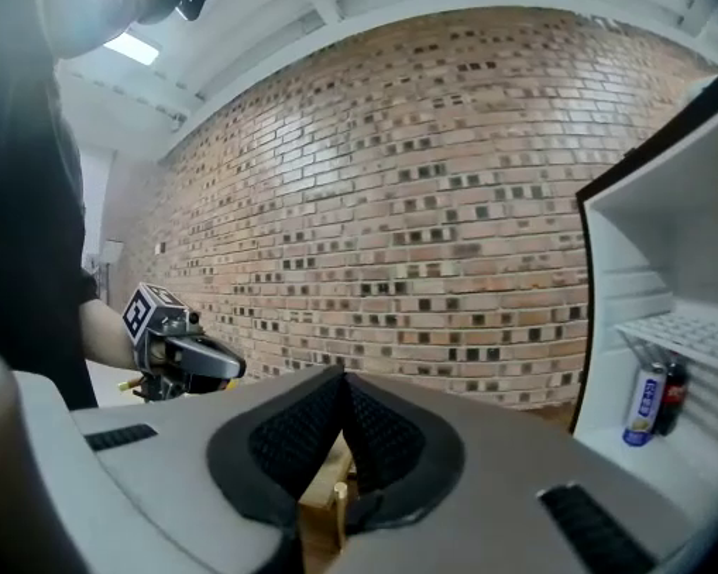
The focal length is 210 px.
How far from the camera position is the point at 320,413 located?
85 millimetres

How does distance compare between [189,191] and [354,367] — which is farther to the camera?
[189,191]

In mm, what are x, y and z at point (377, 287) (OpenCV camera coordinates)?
(70, 1, 810)

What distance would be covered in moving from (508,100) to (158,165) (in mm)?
3044

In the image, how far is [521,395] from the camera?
2.120ft

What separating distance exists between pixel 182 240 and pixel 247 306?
922 mm

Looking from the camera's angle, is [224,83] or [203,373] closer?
[203,373]

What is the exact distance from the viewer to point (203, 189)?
1190 millimetres

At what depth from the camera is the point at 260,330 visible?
3.431ft

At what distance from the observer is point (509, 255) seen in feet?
2.092

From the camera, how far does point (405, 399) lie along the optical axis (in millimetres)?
76

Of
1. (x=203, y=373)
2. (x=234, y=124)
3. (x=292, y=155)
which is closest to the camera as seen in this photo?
(x=203, y=373)

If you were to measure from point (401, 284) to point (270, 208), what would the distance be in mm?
741

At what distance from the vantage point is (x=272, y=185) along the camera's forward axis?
0.957m

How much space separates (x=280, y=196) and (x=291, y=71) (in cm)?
85.9

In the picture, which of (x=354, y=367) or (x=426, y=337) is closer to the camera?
(x=426, y=337)

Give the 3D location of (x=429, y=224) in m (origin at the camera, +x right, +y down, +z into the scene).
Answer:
(0.254, -0.217, 0.723)

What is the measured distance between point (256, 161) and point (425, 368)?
51.89 inches

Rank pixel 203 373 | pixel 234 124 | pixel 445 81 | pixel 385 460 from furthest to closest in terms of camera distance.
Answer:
pixel 234 124 → pixel 445 81 → pixel 203 373 → pixel 385 460

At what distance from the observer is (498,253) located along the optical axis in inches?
25.61

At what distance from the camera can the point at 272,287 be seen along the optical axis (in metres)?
0.995

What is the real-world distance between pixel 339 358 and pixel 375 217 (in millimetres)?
599

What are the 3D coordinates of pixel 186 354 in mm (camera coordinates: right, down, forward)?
(-205, 88, 210)
